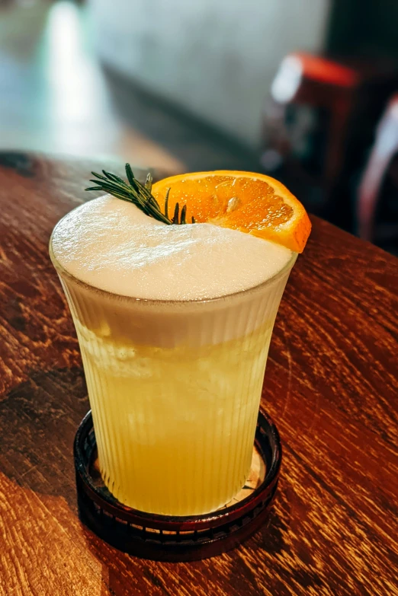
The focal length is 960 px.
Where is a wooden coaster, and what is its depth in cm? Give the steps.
Location: (178, 528)
Edges: (78, 511), (272, 499)
Apparent span = sqrt((272 - 78)^2 + (511 - 499)^2) = 194 px
Real span ≈ 7.7 cm
Distance = focal length * real span / apparent span = 960 * 7.7 / 194 = 38.1 cm
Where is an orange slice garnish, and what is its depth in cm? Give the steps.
Location: (239, 204)
Edges: (156, 183), (310, 224)
Apparent span = sqrt((310 - 156)^2 + (224 - 183)^2) = 159 px
Real span ≈ 6.3 cm
Distance = focal length * real span / apparent span = 960 * 6.3 / 159 = 38.0 cm
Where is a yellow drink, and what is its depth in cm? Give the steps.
Location: (174, 382)
Edges: (171, 227), (174, 514)
Apparent span = sqrt((174 - 171)^2 + (514 - 227)^2) = 287 px
Real span ≈ 11.0 cm
Distance = focal length * real span / apparent span = 960 * 11.0 / 287 = 36.8 cm
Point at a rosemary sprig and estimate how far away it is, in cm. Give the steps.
Location: (138, 195)
Edges: (91, 172), (194, 223)
Apparent span = sqrt((194 - 91)^2 + (223 - 172)^2) = 115 px
Real span ≈ 4.5 cm
Distance = focal length * real span / apparent span = 960 * 4.5 / 115 = 37.6 cm
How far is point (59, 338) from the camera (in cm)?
49.5
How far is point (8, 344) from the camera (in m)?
0.489
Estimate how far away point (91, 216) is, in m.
0.368
